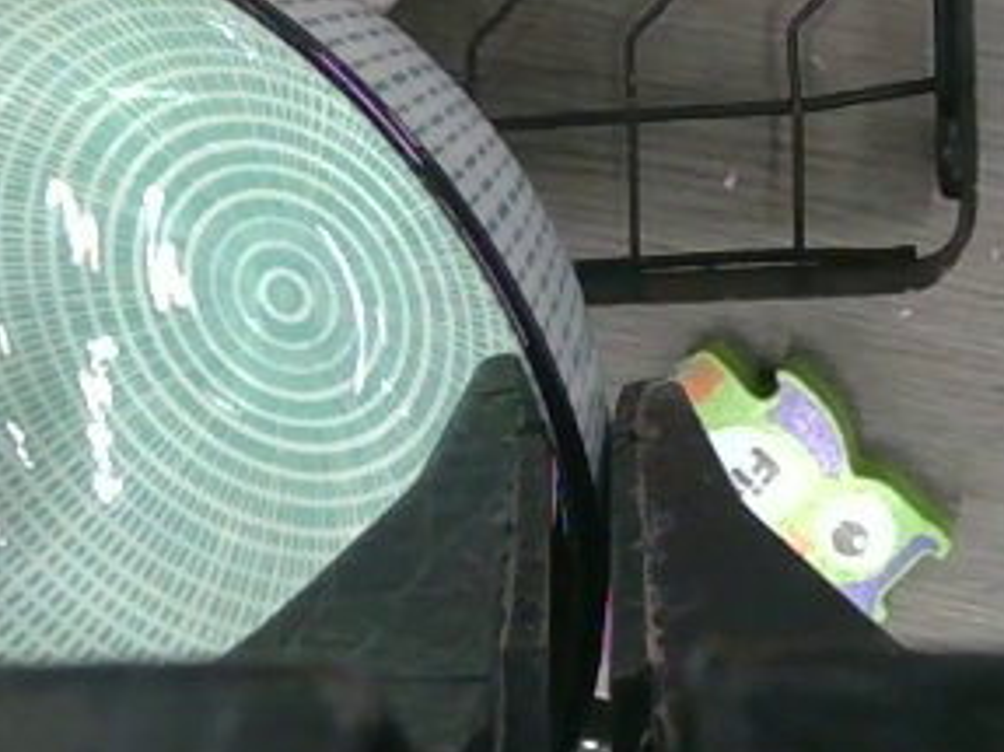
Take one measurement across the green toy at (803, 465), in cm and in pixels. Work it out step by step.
Physical size ≈ 6.6 cm
Edge pixels: (700, 352), (904, 577)
Apparent size = sqrt((904 - 700)^2 + (577 - 352)^2) = 304 px
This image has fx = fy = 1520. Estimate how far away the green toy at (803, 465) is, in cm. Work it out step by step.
Depth = focal length * physical size / apparent size = 1520 * 6.6 / 304 = 33.0 cm
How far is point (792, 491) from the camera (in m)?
0.330
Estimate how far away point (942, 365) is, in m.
0.339
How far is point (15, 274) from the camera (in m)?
0.174
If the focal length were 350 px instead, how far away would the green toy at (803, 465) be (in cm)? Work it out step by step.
Depth = focal length * physical size / apparent size = 350 * 6.6 / 304 = 7.6 cm
